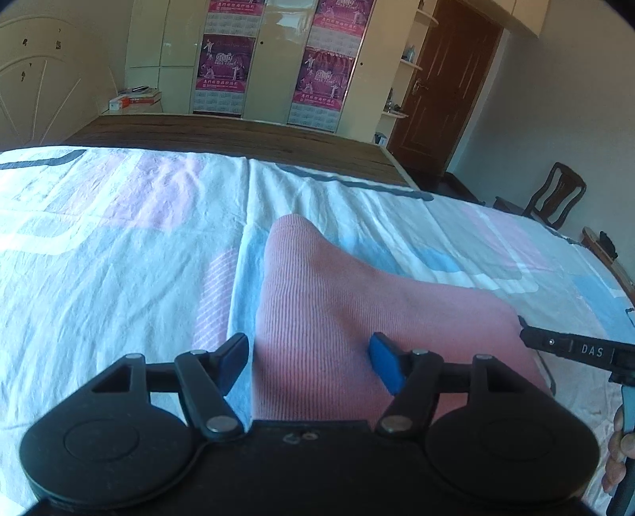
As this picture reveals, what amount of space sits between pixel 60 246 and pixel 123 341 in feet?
0.440

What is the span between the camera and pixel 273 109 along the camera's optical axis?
203.6 centimetres

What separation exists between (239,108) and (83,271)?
2.205 metres

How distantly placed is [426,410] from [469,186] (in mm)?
3416

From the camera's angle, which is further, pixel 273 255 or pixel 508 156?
pixel 508 156

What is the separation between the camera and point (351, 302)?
0.163 meters

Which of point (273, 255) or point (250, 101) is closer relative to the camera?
point (273, 255)

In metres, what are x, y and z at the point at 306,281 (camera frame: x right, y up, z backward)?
(-0.002, -0.007, -0.161)

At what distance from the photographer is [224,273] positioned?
22.9cm

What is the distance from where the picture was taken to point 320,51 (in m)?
1.754

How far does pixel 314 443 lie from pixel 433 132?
3.375 meters

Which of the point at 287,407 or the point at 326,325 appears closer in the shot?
the point at 287,407

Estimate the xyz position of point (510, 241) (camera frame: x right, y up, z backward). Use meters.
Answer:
(0.332, 0.046, -0.409)

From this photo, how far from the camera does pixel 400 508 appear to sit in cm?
3.7

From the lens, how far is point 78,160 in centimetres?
30.7

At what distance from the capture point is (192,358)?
0.305 feet

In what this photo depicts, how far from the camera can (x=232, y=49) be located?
5.427 feet

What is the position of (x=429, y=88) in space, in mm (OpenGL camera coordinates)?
(1201, 1827, -2412)

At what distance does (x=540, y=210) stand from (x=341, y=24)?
2.152 metres

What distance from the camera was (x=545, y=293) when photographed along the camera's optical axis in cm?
32.6

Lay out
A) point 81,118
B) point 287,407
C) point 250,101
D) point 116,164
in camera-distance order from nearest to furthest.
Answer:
point 287,407
point 116,164
point 81,118
point 250,101

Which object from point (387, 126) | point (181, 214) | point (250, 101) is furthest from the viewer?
point (387, 126)

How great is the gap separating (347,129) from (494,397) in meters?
2.493
